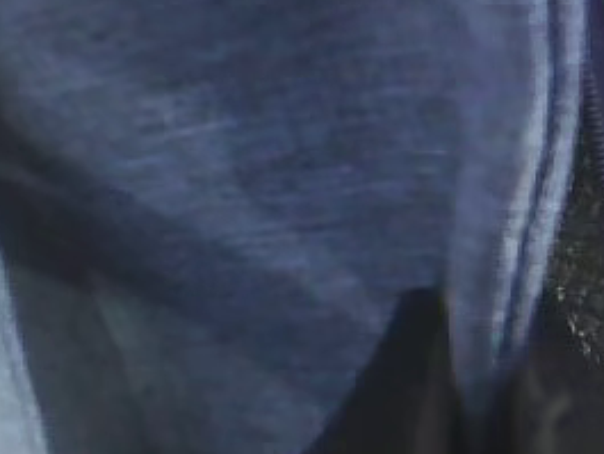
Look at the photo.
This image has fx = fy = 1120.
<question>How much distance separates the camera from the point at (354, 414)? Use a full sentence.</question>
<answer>The camera sees the point at (354, 414) at a depth of 9.4 cm.</answer>
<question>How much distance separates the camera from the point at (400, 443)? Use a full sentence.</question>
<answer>The camera sees the point at (400, 443) at a depth of 8.9 cm.</answer>
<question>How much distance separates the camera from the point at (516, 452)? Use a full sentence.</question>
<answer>The camera sees the point at (516, 452) at a depth of 8.9 cm.</answer>
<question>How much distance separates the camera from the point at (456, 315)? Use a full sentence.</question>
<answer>The camera sees the point at (456, 315) at a depth of 10.9 cm.</answer>
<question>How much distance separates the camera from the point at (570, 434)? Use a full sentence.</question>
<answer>The camera sees the point at (570, 434) at a depth of 8.8 cm.</answer>
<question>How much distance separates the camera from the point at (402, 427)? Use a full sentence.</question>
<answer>The camera sees the point at (402, 427) at a depth of 9.1 cm.</answer>
